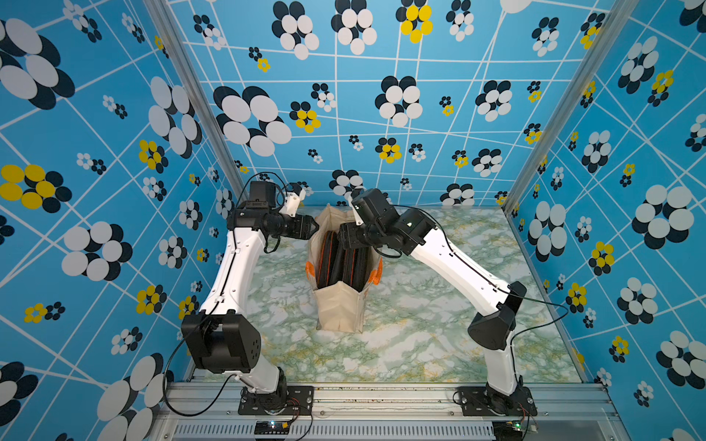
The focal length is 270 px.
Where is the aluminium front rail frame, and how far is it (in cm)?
(204, 411), 41.2 cm
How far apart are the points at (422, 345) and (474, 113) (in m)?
0.80
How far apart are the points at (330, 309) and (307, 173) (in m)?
0.60
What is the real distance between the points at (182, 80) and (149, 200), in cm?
39.0
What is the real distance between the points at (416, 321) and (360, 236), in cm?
42.0
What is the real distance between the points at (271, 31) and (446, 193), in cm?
87.4
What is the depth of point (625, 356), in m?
0.72
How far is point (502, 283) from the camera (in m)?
0.49
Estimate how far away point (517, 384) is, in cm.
64.4
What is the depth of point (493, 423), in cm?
72.2
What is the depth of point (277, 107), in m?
0.92
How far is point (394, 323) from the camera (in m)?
0.90
